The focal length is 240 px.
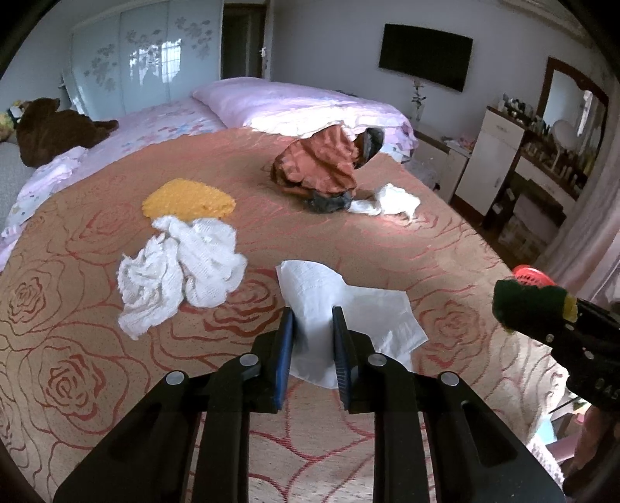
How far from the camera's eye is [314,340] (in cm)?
11.0

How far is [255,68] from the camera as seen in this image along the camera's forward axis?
2872 millimetres

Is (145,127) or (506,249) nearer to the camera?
(145,127)

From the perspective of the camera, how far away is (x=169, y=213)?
16.7 cm

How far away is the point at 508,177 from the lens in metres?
1.077

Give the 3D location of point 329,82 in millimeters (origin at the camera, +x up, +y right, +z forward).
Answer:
(2199, 242, 2407)

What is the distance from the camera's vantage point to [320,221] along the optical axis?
0.684 ft

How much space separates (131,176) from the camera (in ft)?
0.807

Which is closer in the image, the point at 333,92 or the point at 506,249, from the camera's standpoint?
the point at 333,92

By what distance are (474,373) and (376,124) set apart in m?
0.982

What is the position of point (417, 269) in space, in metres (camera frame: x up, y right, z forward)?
(-0.010, 0.088, 0.182)

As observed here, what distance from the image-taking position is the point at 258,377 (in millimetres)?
73

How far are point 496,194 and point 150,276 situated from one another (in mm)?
1718

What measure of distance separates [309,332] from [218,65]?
3.861 m

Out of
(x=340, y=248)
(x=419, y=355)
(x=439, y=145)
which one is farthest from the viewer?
(x=439, y=145)

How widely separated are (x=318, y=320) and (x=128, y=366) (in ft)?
0.379

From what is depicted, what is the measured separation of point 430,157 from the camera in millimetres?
1458
